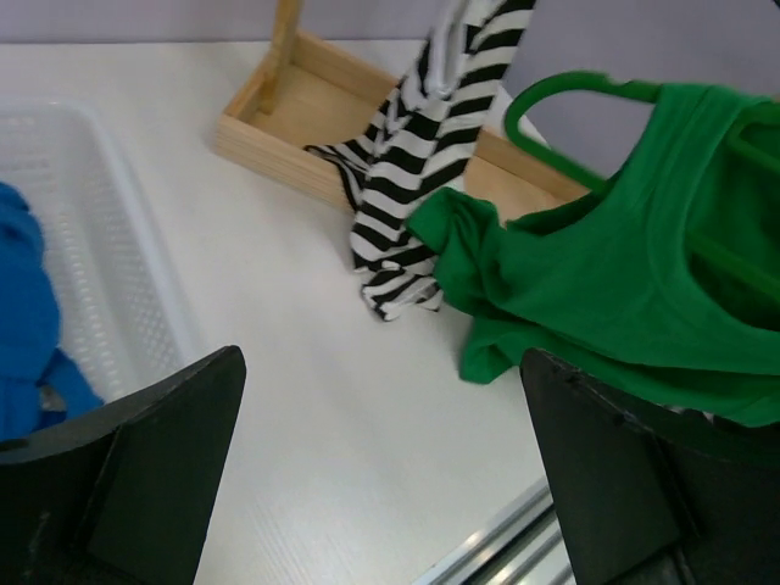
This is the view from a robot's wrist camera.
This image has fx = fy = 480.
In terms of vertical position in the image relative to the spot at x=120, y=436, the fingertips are further up.
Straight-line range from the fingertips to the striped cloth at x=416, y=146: 299 mm.
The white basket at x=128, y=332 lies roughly 351 mm from the fingertips.
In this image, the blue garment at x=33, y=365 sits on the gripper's left.
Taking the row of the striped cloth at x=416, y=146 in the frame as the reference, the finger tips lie below it.
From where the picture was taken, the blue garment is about 343 mm away.
